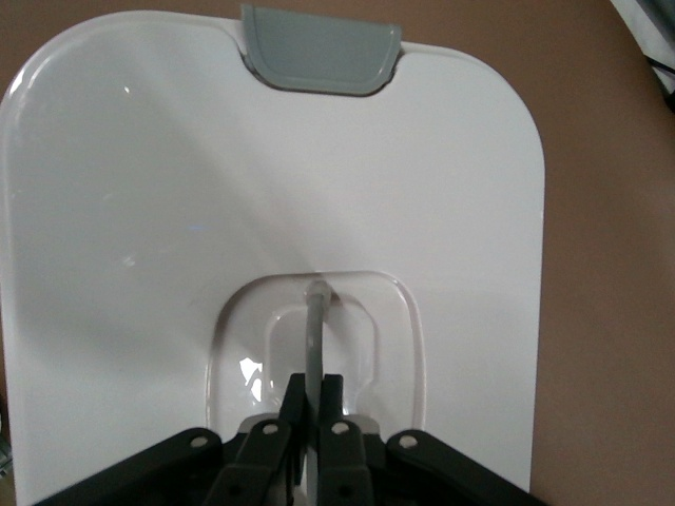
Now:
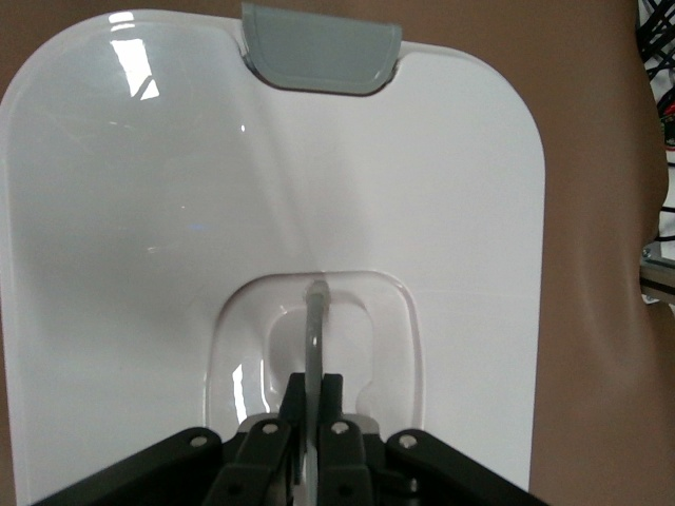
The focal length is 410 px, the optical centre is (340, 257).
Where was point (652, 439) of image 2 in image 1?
out of view
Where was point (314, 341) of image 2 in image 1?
moved
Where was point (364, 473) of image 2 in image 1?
on the gripper
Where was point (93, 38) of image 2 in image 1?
moved
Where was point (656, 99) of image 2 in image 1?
out of view
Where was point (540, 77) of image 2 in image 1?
[581, 179]
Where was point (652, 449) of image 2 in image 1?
out of view
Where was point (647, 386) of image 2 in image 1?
out of view
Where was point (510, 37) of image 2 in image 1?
hidden
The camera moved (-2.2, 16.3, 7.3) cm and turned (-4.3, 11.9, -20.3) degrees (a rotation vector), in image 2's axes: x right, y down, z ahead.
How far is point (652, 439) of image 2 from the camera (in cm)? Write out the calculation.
Same point in image 1: out of view, so can't triangulate
Depth by eye ≈ 57.3 cm
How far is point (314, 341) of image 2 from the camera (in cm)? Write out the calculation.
Same point in image 1: it moved, so can't triangulate
Depth by eye ≈ 16.2 cm
